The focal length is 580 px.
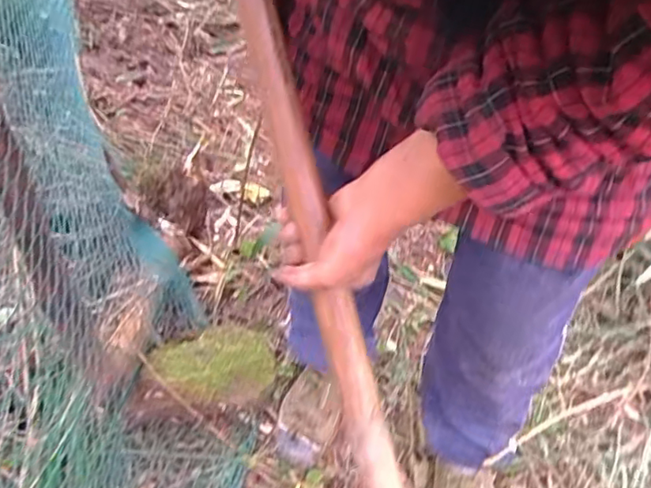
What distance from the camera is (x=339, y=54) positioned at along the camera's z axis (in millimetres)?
457

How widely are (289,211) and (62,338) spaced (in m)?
0.748

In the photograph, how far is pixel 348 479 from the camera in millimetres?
858

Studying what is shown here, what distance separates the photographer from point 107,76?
1.375 meters

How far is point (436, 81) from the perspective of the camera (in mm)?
350

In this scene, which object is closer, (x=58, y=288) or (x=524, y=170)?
(x=524, y=170)

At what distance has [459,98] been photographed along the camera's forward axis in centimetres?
32.8

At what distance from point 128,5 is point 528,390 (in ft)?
4.896

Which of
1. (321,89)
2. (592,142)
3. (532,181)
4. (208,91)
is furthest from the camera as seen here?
(208,91)

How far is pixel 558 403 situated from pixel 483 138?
0.687m

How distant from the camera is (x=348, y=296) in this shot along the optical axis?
1.455ft

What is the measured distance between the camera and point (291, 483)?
2.775 feet

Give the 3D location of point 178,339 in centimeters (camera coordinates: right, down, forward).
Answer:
(-24.7, 15.9, 97.2)

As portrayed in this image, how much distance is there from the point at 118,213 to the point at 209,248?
0.750 ft

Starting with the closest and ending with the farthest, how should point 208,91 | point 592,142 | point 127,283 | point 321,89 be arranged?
point 592,142 → point 321,89 → point 127,283 → point 208,91

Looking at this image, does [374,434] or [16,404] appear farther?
[16,404]

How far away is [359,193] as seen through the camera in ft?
1.325

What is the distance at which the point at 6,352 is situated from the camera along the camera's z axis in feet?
3.258

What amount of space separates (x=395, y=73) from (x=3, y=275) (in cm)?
89.5

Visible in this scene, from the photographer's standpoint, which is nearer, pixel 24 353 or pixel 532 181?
pixel 532 181

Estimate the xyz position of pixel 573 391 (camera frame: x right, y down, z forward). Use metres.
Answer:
(0.383, 0.227, 0.895)

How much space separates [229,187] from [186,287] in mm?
252

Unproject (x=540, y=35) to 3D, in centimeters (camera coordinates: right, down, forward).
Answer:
(10.6, -10.2, 28.5)
